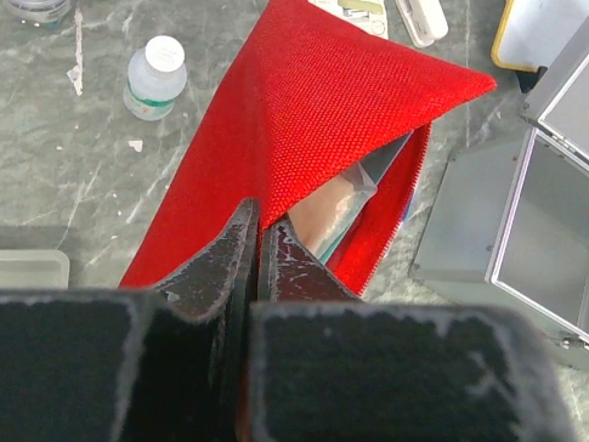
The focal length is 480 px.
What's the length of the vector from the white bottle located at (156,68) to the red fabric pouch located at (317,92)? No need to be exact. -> I'd say 23 centimetres.
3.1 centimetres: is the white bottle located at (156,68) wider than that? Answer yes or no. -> Yes.
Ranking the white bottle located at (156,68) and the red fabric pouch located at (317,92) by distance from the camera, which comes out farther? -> The white bottle is further.
